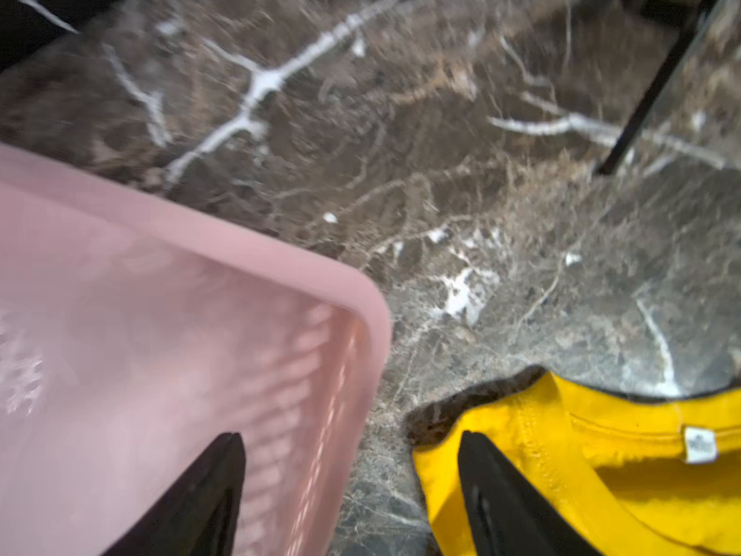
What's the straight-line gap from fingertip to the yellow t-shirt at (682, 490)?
about 18.0 cm
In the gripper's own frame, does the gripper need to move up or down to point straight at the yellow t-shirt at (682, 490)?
down
